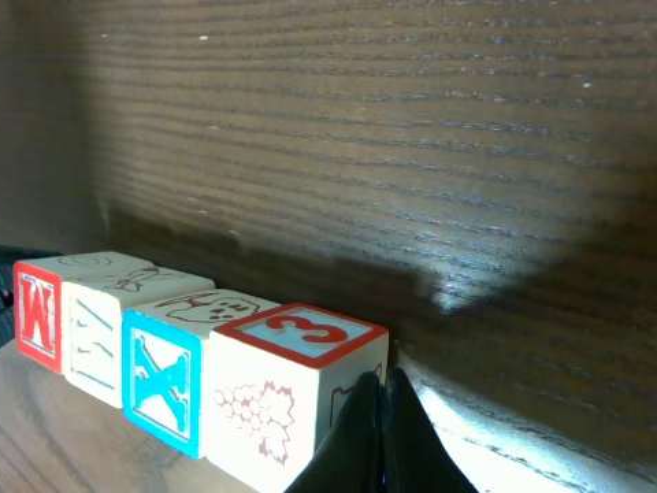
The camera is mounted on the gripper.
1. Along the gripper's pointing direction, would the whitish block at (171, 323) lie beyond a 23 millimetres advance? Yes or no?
no
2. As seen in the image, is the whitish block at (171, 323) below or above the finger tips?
above
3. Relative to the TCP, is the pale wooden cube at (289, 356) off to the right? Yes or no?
no
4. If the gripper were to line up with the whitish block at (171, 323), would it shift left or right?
left
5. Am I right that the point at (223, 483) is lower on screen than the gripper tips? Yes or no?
yes
